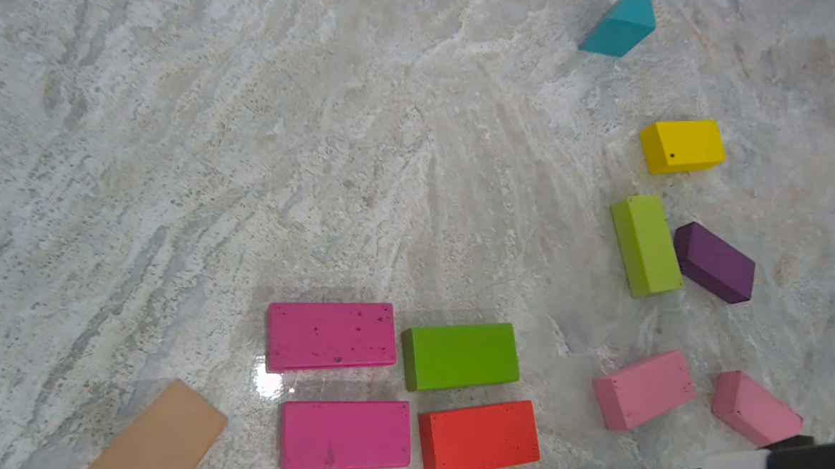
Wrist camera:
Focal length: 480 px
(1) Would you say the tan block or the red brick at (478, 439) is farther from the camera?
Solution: the red brick
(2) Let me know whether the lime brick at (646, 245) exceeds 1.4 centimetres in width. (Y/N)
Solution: Y
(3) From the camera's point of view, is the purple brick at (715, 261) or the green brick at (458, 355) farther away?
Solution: the purple brick
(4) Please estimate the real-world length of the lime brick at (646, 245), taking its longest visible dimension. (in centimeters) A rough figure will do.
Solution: 6 centimetres
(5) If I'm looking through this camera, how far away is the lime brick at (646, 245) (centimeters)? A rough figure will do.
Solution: 30 centimetres
